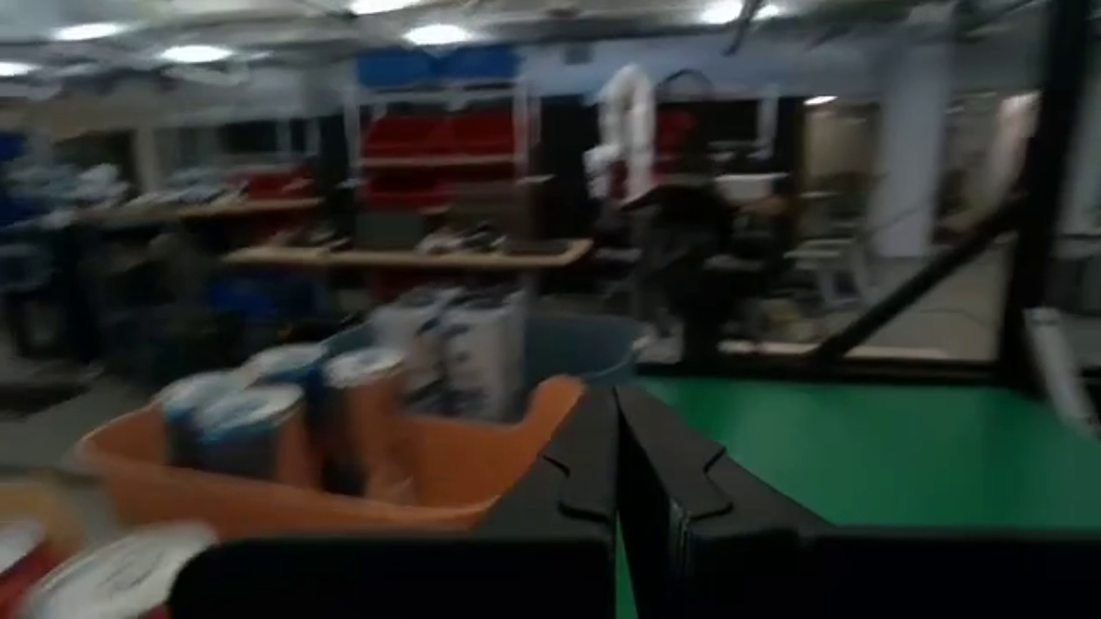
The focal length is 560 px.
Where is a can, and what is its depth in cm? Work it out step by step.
Pixel: (203, 387)
Opposite edges: (166, 446), (213, 372)
Size in the image = √((213 − 166)² + (446 − 372)²) = 88 px
Real size ≈ 5.4 cm
Depth = focal length × real size / size in the image = 560 × 5.4 / 88 = 34.4 cm
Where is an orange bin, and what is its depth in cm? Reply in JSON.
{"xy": [468, 458], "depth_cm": 42.6}
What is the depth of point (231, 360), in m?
2.704
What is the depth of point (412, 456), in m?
0.409
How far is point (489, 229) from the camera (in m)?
2.967
